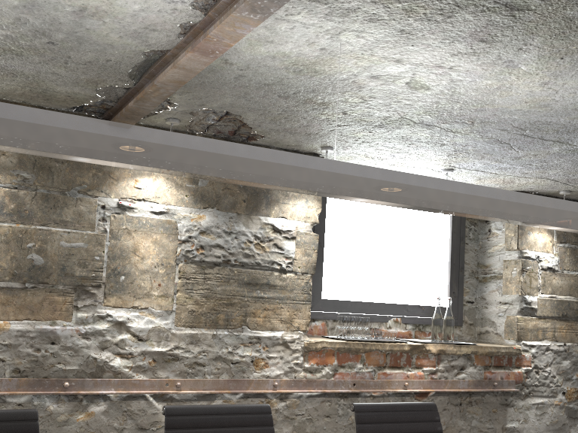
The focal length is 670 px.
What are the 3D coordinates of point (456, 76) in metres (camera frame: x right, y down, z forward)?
(0.62, -0.52, 2.52)

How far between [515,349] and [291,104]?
8.44ft

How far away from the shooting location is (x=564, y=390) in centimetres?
473

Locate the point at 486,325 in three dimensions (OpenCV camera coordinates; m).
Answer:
(1.42, 0.79, 4.82)

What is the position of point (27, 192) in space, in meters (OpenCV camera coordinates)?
(-1.25, -0.12, 3.16)

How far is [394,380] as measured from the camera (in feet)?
13.2

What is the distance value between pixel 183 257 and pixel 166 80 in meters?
1.25

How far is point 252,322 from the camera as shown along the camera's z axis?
3.65 m

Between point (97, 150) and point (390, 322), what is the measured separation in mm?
3107

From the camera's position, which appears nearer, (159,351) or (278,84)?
(278,84)

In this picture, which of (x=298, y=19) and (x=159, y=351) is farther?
(x=159, y=351)

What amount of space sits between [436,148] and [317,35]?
1.61m

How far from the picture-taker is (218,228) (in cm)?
359

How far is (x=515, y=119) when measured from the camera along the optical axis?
3042 mm

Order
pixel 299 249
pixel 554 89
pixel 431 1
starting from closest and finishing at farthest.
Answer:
pixel 431 1, pixel 554 89, pixel 299 249

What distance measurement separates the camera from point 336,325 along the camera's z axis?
171 inches

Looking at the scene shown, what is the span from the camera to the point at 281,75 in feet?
8.59

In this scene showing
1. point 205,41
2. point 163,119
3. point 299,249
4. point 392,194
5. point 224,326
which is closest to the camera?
point 205,41

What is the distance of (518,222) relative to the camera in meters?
2.56

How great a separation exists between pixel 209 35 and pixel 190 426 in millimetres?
1506

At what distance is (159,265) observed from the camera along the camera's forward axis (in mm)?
3431

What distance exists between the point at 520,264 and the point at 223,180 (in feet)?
10.5
